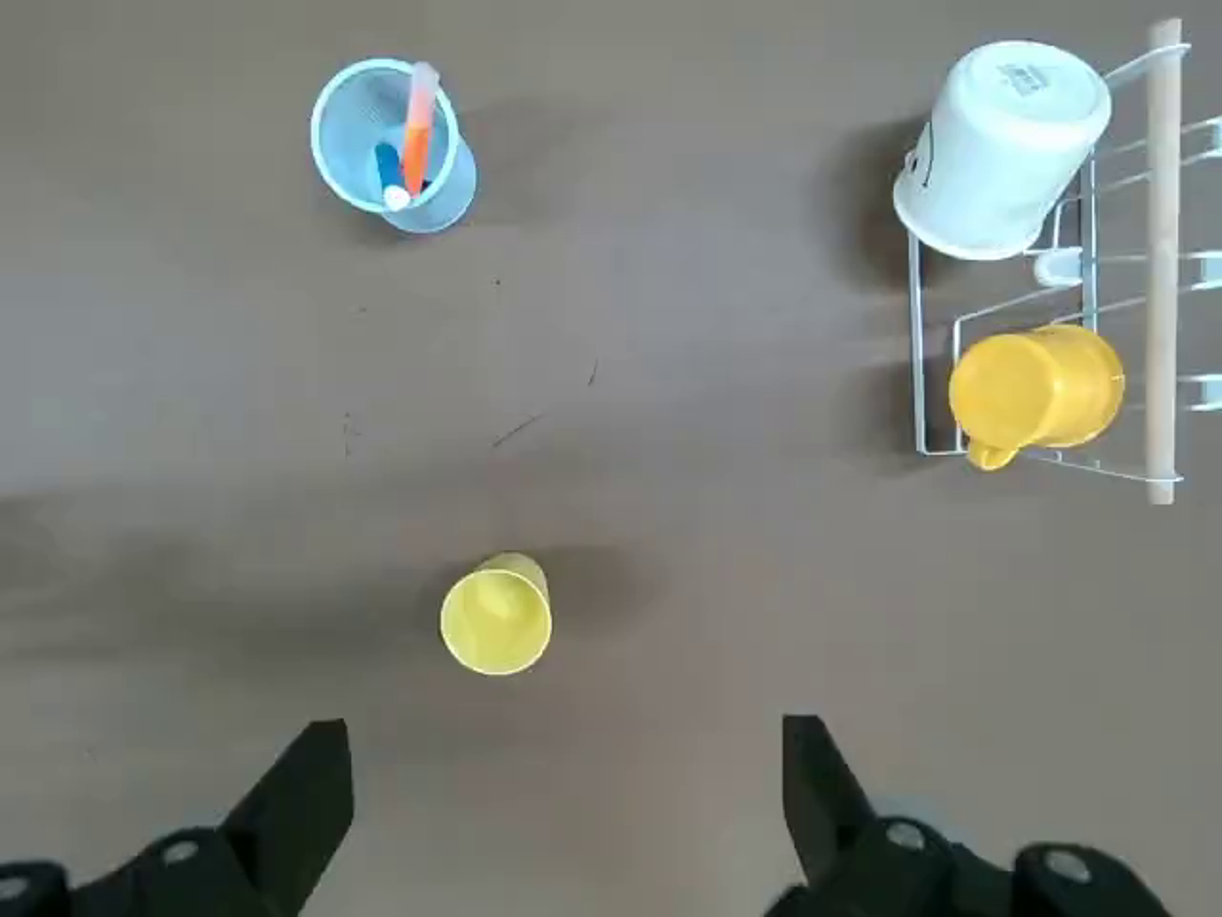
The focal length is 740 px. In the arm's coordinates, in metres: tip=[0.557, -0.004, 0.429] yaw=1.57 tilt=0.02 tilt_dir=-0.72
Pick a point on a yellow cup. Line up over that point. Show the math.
Yellow cup: pixel (499, 616)
Spot straight below the gripper: (610, 462)
Gap right in the image ≈ -0.087 m
Gap up in the image ≈ -0.116 m
Image right, in the arm's axes = (cos(yaw), sin(yaw)) = (cos(1.57), sin(1.57)) = (0.001, 1.000)
Image up, in the arm's axes = (-sin(yaw), cos(yaw)) = (-1.000, 0.001)
Move = gap right × image right + gap up × image up = -0.087 × (0.001, 1.000) + (-0.116) × (-1.000, 0.001) = (0.116, -0.087) m
Goal = tip + move = (0.557, -0.004) + (0.116, -0.087) = (0.673, -0.091) m
Length of the move = √(0.116² + (-0.087)²) = 0.145 m
Lined up to begin with (within 0.02 m)? 0.145 ≥ 0.02, so no
